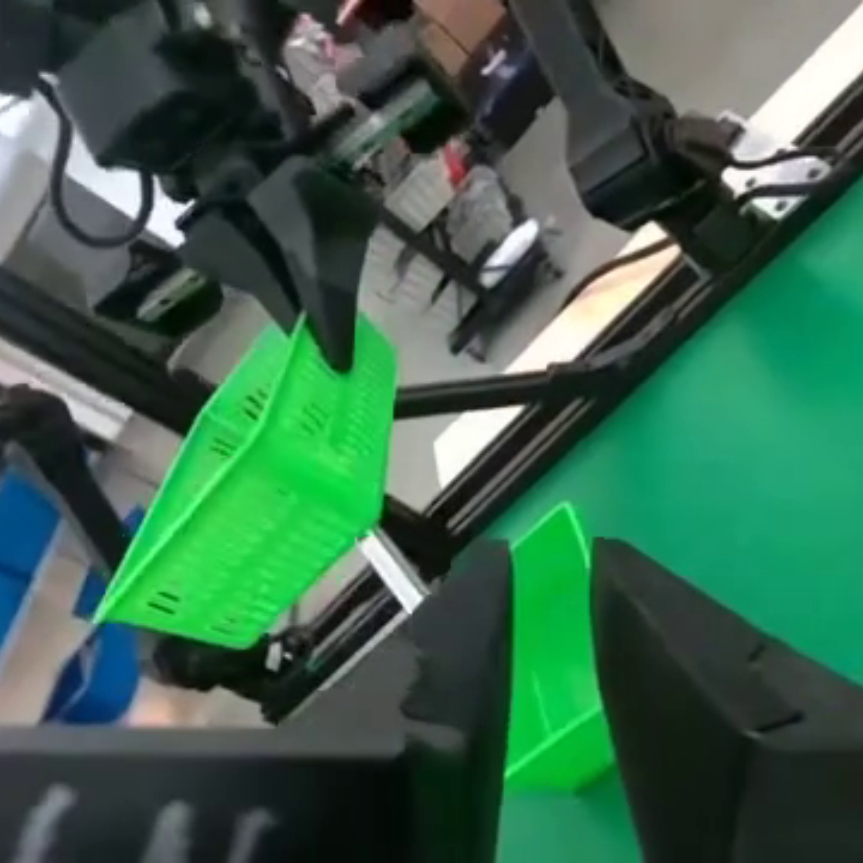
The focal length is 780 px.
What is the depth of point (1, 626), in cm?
294.2
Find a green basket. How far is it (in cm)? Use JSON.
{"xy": [557, 619], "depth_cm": 52.8}
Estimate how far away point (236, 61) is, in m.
0.289
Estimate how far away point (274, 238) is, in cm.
30.6
